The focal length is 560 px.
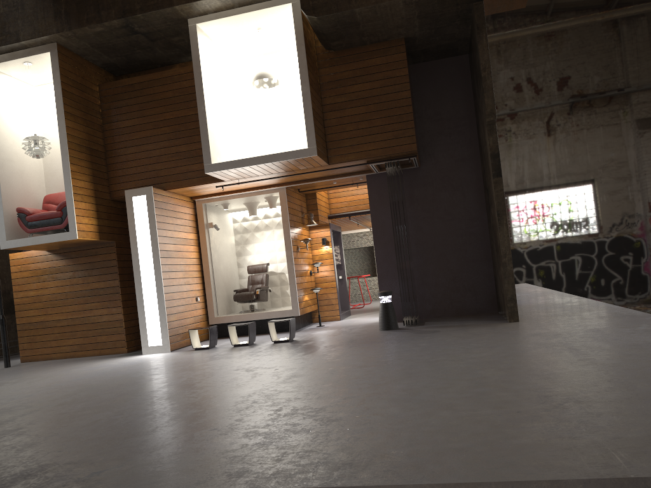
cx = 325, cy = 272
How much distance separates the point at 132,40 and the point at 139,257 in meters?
3.97

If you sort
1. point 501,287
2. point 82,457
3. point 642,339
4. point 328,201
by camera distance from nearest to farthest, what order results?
point 82,457, point 642,339, point 501,287, point 328,201

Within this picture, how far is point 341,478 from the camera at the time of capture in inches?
115

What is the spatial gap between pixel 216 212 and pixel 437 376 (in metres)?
8.57

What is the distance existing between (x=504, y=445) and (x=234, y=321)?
9.26m

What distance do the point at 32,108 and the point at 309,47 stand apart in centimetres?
590

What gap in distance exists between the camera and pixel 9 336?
546 inches

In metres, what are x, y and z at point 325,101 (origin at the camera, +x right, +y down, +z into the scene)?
(0.01, -3.08, 10.18)

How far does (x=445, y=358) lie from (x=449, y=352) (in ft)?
1.14

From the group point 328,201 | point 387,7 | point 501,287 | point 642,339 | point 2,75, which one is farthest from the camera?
point 328,201

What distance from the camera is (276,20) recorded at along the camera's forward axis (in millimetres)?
9897

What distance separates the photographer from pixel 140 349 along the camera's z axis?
1144 cm

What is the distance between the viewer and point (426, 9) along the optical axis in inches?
350

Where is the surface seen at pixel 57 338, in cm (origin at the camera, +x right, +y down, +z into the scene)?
(-543, 136, 1142)

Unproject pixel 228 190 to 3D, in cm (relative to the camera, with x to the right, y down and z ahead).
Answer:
(-200, -169, 1162)

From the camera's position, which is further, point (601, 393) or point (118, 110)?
point (118, 110)

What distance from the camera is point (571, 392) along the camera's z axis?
13.6 ft

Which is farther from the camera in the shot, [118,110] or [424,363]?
[118,110]

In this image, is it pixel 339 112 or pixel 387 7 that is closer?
pixel 387 7

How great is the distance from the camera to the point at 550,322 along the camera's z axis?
8.43 metres

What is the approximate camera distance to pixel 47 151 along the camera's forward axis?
10502 mm

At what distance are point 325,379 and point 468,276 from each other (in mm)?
6036

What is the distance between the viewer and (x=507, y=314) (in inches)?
359
